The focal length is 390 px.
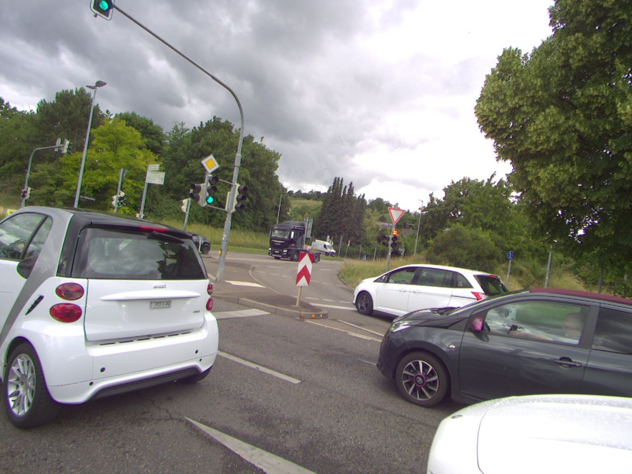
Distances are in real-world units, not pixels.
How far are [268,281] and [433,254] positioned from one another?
14404 mm

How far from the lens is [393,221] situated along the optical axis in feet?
58.4

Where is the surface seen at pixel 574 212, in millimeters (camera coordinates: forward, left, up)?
(10805, -7314, 667)

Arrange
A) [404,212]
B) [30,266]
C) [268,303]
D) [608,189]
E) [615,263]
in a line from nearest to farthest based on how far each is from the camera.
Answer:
1. [30,266]
2. [268,303]
3. [608,189]
4. [615,263]
5. [404,212]

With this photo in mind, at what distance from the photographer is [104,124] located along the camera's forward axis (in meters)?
51.3

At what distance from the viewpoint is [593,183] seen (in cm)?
997

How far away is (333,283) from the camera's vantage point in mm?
20448

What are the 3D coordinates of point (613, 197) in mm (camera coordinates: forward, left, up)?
(9211, -7185, 913)

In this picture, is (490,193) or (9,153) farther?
(9,153)

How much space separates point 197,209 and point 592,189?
2005 inches

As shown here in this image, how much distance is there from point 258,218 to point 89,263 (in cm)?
5988

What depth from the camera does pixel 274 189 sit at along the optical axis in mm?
73082

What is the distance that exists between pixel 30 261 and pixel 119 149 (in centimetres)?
5170

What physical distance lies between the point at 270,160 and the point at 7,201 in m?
34.0

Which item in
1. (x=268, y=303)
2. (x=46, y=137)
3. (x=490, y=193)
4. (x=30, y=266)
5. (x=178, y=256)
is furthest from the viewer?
(x=46, y=137)

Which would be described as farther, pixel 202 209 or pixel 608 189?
pixel 202 209

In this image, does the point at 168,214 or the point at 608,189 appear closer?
the point at 608,189

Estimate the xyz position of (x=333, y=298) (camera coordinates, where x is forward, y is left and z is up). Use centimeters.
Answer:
(1379, -61, -212)

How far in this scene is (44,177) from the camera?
4454 cm

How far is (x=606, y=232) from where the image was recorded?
1000 cm

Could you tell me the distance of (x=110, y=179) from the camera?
4606 centimetres

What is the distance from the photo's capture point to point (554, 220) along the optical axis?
11940 mm

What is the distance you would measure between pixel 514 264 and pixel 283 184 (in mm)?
52147
